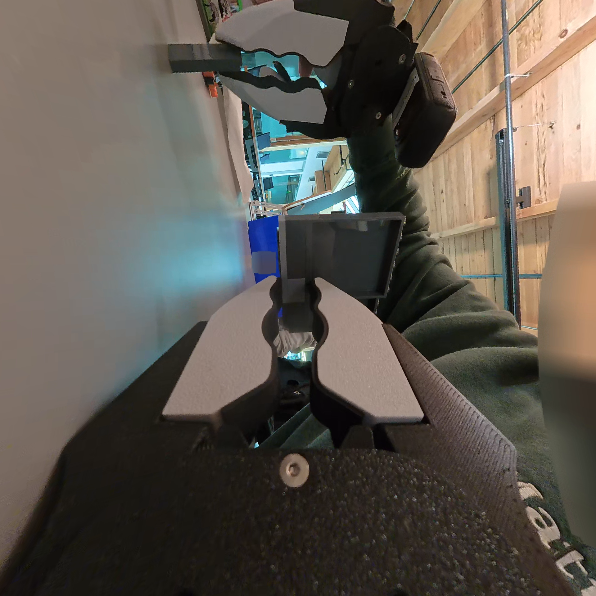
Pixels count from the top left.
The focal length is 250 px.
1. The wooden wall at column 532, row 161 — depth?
roughly 247.0 cm
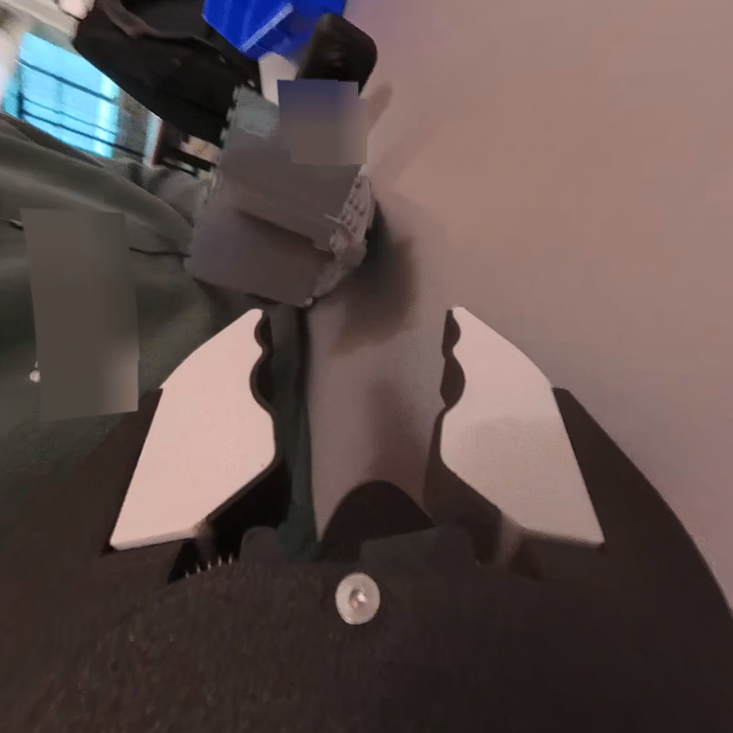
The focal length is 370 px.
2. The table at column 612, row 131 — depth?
roughly 14.8 cm
